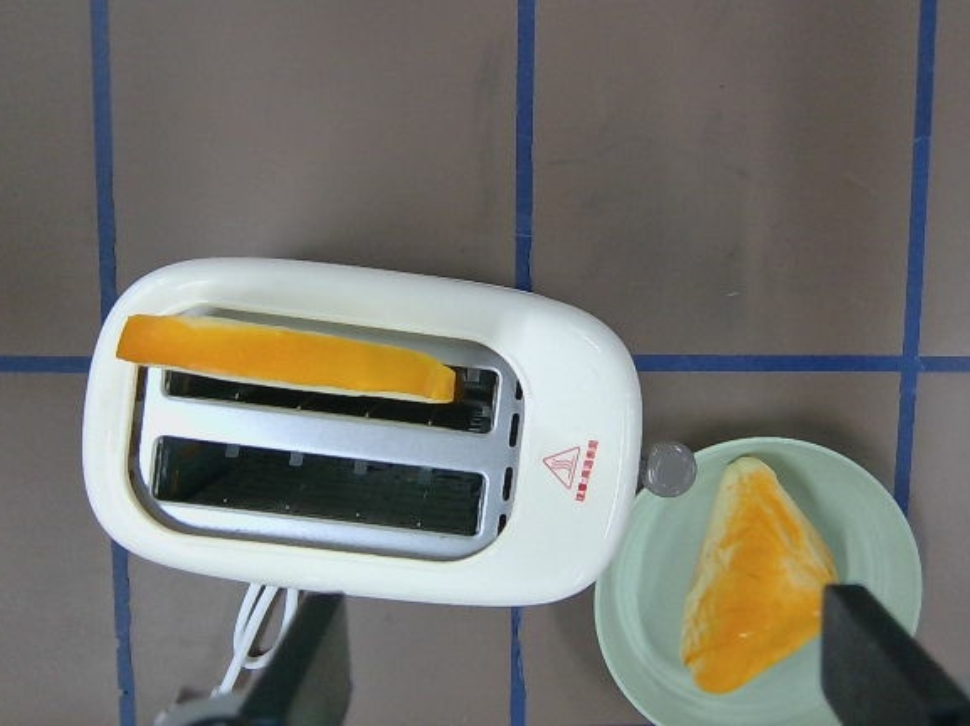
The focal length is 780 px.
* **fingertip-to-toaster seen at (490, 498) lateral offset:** 0.025 m left.
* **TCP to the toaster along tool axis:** 0.150 m.
